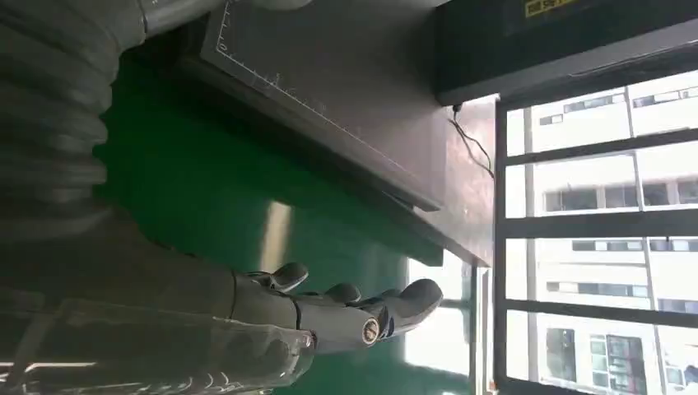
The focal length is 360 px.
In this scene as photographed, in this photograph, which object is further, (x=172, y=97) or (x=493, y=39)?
(x=493, y=39)

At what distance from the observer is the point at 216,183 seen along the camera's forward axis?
285 millimetres

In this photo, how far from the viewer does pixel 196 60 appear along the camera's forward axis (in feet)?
0.73

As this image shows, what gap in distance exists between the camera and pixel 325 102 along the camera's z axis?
311mm

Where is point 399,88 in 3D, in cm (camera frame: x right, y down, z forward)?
(5.9, -13.1, 41.6)

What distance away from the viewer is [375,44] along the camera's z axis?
380 mm

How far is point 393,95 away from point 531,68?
6.50 inches

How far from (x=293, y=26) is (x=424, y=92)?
23.5 cm

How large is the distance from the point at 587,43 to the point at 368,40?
0.23 m

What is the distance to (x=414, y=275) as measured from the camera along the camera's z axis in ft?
1.79

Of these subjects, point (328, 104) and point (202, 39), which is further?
point (328, 104)

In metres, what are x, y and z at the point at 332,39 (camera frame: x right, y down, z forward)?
(-0.015, -0.146, 0.323)

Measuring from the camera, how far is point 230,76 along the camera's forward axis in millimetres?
240

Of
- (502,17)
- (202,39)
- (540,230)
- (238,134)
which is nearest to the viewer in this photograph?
(202,39)

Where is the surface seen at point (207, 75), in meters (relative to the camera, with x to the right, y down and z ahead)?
(-0.094, -0.082, 0.234)

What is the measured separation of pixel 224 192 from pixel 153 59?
10.7 cm

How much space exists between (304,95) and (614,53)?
0.33 metres

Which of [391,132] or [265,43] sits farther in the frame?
[391,132]

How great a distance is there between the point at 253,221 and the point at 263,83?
0.12 m

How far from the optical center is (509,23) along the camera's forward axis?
434 mm

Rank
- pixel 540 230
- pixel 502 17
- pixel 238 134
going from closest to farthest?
pixel 238 134, pixel 502 17, pixel 540 230

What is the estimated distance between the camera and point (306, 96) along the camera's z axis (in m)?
0.29

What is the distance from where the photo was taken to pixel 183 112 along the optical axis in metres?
0.27
